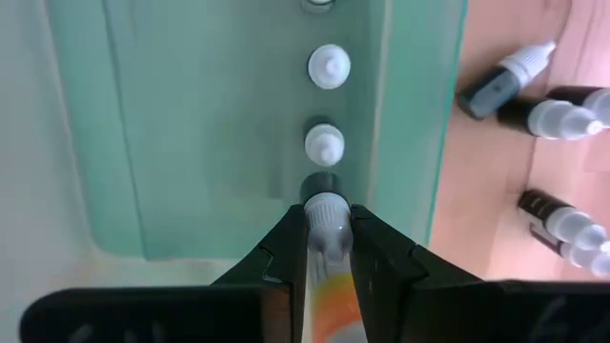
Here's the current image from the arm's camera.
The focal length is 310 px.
Taking depth into account, what's the distance between the bottle at x=481, y=98 and the cap at x=329, y=66? No need to be exact. Answer: 3 in
Determine whether the bottle at x=481, y=98 is wider than 1.2 in. Answer: nope
Depth to the cap at x=329, y=66, please. No need to be exact. Answer: 5 in
What is the depth value of the bottle at x=481, y=98? No need to be exact. Answer: 6 in
